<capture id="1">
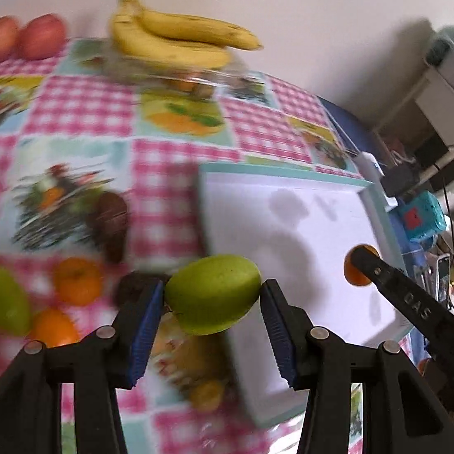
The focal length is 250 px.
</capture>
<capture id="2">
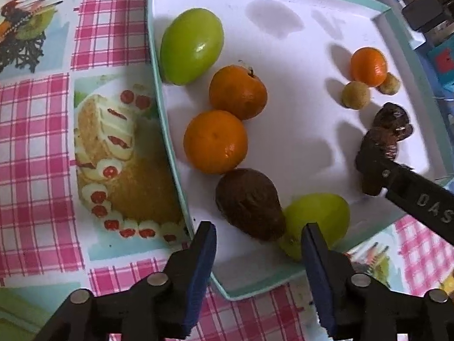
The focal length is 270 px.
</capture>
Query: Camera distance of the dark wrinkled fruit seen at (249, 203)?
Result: ~5.4 in
